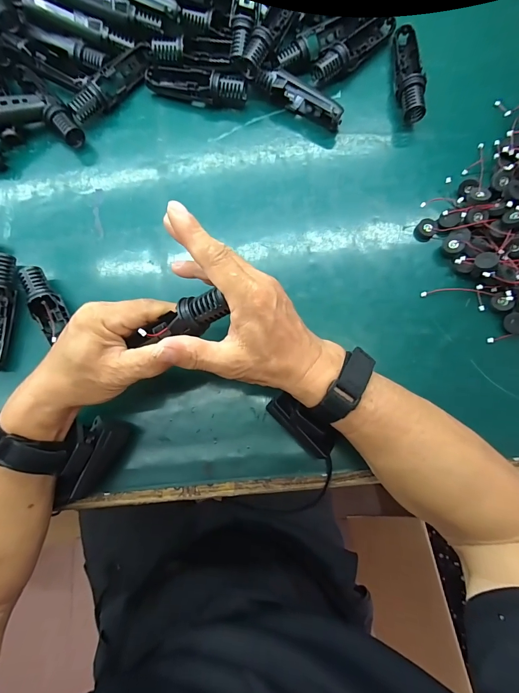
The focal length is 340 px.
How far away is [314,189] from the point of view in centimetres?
38.6

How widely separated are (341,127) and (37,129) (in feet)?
1.205

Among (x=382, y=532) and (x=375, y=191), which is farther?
(x=382, y=532)

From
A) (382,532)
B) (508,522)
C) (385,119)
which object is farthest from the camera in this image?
(382,532)

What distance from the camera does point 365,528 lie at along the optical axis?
81.3 cm

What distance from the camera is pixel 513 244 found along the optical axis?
0.346 m

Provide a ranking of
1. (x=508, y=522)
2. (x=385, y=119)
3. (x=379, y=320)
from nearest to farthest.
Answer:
(x=508, y=522), (x=379, y=320), (x=385, y=119)

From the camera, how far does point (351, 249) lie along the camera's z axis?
37.2cm

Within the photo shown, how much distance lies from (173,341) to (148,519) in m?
0.401

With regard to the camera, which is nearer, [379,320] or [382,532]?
[379,320]

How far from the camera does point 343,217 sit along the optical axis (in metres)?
0.380

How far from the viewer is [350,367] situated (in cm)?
27.5

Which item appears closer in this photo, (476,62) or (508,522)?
(508,522)

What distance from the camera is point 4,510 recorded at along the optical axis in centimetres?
26.8

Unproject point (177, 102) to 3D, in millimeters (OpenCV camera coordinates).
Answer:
(-102, -302, 414)

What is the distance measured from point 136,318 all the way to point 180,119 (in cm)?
29.0

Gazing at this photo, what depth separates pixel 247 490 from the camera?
1.091ft

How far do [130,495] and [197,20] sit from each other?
543 mm

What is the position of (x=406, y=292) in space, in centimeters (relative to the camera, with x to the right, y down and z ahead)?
(15.7, -5.8, 35.9)

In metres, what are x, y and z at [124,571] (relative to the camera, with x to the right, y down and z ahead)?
(-0.190, 0.317, 0.473)

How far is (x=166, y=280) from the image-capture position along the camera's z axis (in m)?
0.366

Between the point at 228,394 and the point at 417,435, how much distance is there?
0.179 m
